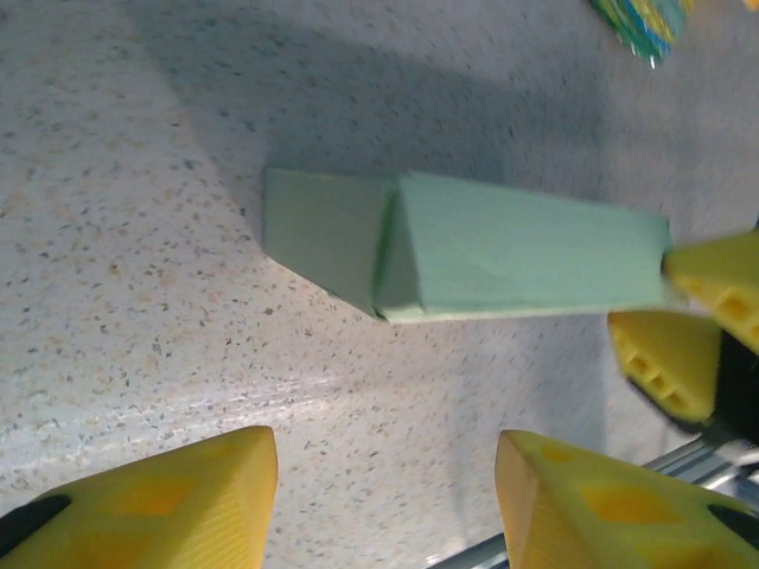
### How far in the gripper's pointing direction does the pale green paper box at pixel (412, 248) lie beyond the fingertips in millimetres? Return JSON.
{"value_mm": 45}

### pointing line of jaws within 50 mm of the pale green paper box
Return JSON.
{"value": true}

